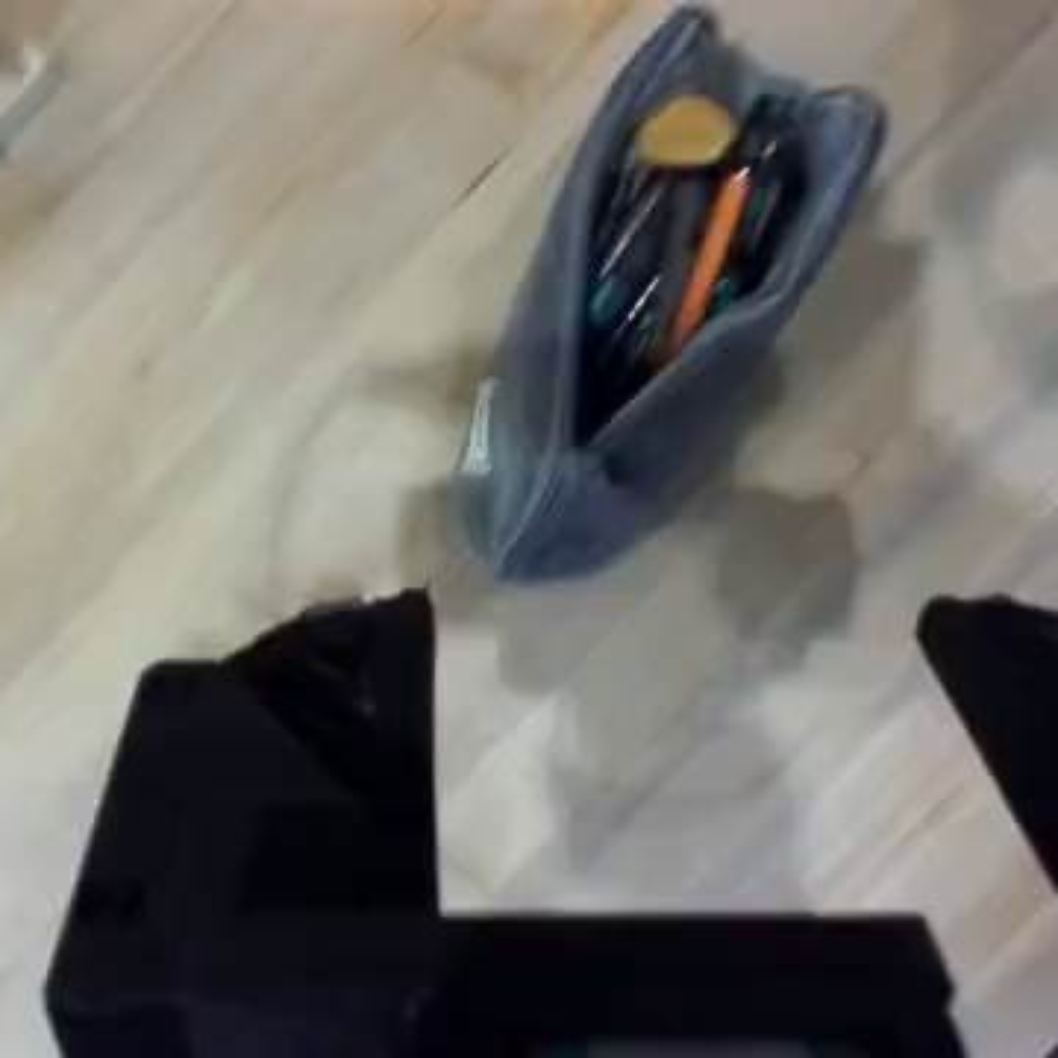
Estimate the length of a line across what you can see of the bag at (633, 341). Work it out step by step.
Actual span ≈ 22.9 cm
Edges: (512, 580), (770, 71)
Apparent span = sqrt((770 - 512)^2 + (580 - 71)^2) = 571 px
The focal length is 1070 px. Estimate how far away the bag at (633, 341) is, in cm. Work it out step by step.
Distance from the camera = focal length * actual span / apparent span = 1070 * 22.9 / 571 = 42.9 cm
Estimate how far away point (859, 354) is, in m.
0.468
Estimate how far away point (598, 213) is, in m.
0.434
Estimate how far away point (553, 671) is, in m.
0.482
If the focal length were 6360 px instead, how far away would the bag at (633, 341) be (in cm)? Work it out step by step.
Distance from the camera = focal length * actual span / apparent span = 6360 * 22.9 / 571 = 255.1 cm
